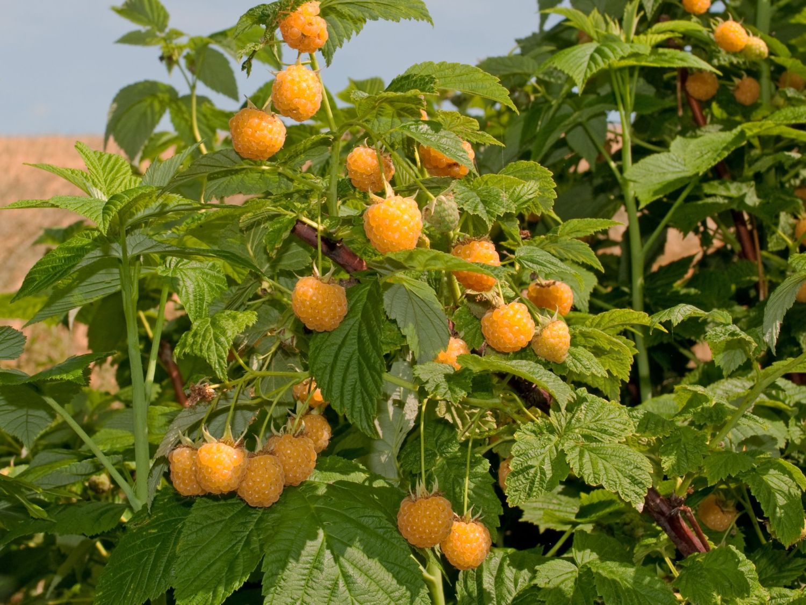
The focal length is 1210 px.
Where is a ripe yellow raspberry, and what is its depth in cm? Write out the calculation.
Position in the image: (425, 520)
Edge pixels: (397, 525), (453, 514)
Size in the image = √((453 - 397)² + (525 - 514)²) = 57 px
True size ≈ 2.1 cm
Depth = focal length × true size / size in the image = 1210 × 2.1 / 57 = 44.6 cm
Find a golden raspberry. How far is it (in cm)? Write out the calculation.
Position in the image: (393, 224)
Edge pixels: (367, 234), (420, 214)
Size in the image = √((420 - 367)² + (234 - 214)²) = 57 px
True size ≈ 1.9 cm
Depth = focal length × true size / size in the image = 1210 × 1.9 / 57 = 40.3 cm
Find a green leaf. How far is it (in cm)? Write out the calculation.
Position in the image: (352, 359)
Edge pixels: (349, 419), (360, 285)
Size in the image = √((360 - 349)² + (419 - 285)²) = 134 px
True size ≈ 4.8 cm
Depth = focal length × true size / size in the image = 1210 × 4.8 / 134 = 43.3 cm
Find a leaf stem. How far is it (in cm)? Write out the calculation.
Position in the image: (137, 375)
Edge pixels: (122, 225), (144, 501)
Size in the image = √((144 - 122)² + (501 - 225)²) = 277 px
True size ≈ 10.9 cm
Depth = focal length × true size / size in the image = 1210 × 10.9 / 277 = 47.6 cm
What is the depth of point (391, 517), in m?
0.46
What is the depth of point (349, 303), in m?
0.44
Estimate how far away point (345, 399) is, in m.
0.42
